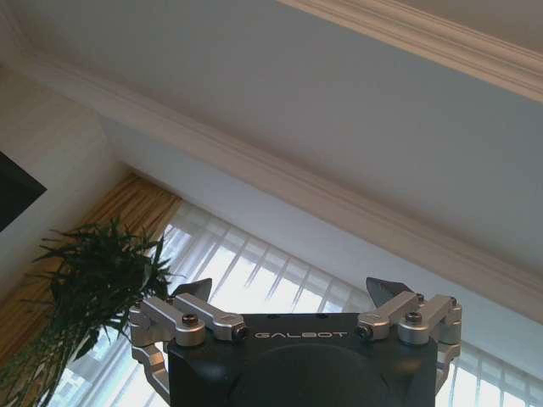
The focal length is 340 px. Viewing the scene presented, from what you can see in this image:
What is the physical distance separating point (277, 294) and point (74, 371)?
145.7 cm

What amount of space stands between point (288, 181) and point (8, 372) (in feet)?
5.484

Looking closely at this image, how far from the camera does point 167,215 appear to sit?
268.2 centimetres

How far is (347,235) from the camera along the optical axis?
6.418ft

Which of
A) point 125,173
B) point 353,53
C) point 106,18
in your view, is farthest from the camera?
point 125,173

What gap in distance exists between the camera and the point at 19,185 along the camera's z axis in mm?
1693

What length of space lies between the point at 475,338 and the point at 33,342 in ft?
8.651

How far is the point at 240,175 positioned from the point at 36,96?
4.793 ft

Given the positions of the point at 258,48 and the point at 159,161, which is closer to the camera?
the point at 258,48

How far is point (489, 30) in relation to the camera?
1.181 m

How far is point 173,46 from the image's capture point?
1748 millimetres

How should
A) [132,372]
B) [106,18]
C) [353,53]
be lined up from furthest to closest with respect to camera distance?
[132,372], [106,18], [353,53]

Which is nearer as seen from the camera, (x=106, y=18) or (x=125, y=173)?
(x=106, y=18)

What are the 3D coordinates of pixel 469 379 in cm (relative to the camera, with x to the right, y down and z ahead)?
(144.8, 127.3, 244.7)

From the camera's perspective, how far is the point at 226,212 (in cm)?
252.5

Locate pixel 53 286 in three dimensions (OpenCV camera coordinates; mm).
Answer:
(-1117, 400, 1677)

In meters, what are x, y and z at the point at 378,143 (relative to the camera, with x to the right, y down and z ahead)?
(0.522, -0.315, 1.653)

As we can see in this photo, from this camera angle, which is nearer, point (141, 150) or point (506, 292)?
point (506, 292)

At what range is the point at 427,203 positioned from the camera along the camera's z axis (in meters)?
1.822

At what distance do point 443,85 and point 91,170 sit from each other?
7.410ft

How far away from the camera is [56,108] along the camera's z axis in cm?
213.8

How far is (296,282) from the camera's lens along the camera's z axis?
264.5cm

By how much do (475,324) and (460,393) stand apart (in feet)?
2.194
